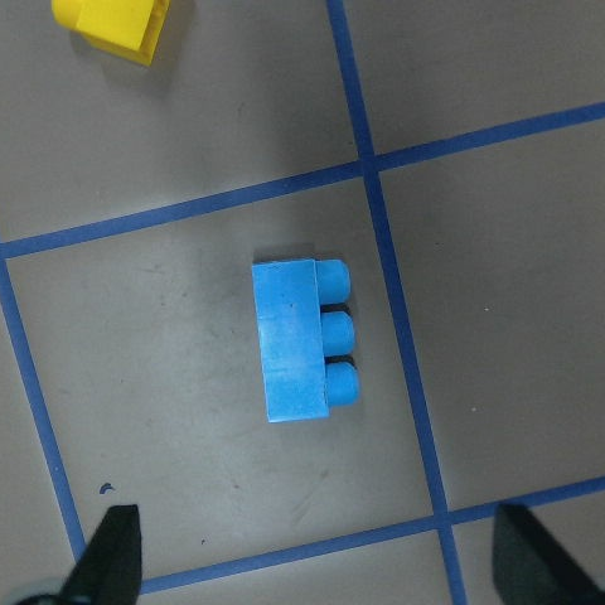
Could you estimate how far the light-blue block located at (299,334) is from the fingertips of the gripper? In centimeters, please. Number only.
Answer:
18.7
